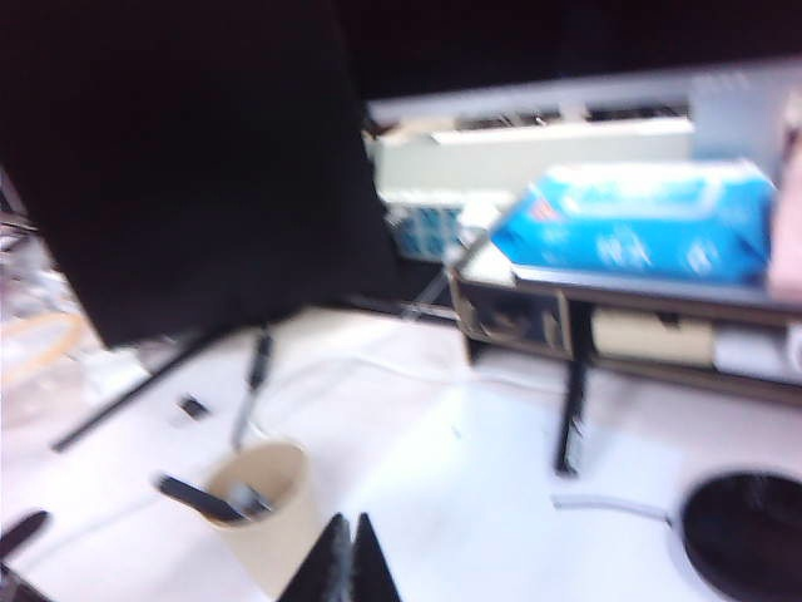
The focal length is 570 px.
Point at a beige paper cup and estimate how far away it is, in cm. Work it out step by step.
Location: (271, 546)
Edges: (228, 546), (309, 484)
Size in pixels = √((309 - 228)² + (546 - 484)²) = 102 px
Physical size ≈ 6.2 cm
Distance = focal length × physical size / size in pixels = 570 × 6.2 / 102 = 34.6 cm
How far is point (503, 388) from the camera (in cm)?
54.6
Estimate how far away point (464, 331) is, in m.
0.56
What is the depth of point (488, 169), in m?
0.73
